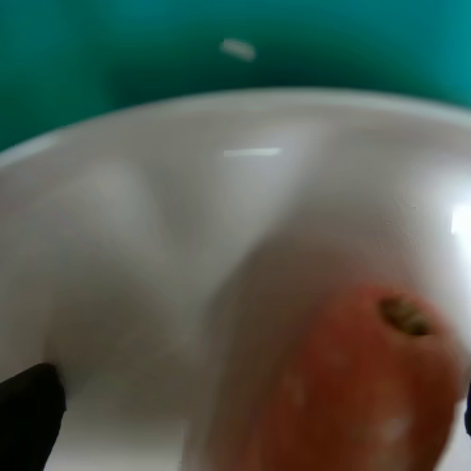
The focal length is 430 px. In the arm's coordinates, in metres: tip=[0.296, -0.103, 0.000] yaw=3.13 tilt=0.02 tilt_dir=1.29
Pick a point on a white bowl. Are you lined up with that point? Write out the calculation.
White bowl: pixel (127, 254)
Going straight down, the gripper lands at: (262, 383)
Error right in the picture ~ -0.026 m
Error up in the picture ~ 0.033 m
Picture right, in the arm's axes = (cos(yaw), sin(yaw)) = (cos(3.13), sin(3.13)) = (-1.000, 0.012)
Picture up, in the arm's axes = (-sin(yaw), cos(yaw)) = (-0.012, -1.000)
Move = error right * picture right + error up * picture up = -0.026 * (-1.000, 0.012) + 0.033 * (-0.012, -1.000) = (0.026, -0.033) m
Goal = tip + move = (0.296, -0.103) + (0.026, -0.033) = (0.322, -0.136) m
Length of the move = sqrt(0.026**2 + (-0.033)**2) = 0.042 m
Lined up (within 0.02 m)? 0.042 >= 0.02, so no
